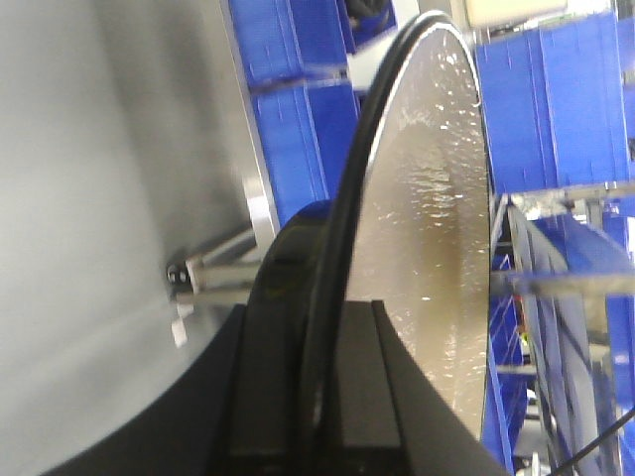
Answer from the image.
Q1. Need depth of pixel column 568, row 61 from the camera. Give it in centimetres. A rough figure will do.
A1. 111cm

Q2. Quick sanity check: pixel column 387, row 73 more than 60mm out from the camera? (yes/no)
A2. yes

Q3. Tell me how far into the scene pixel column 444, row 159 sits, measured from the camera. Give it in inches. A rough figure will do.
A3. 8in

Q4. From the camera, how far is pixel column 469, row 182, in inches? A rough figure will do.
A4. 9in

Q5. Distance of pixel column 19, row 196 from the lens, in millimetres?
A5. 1034mm

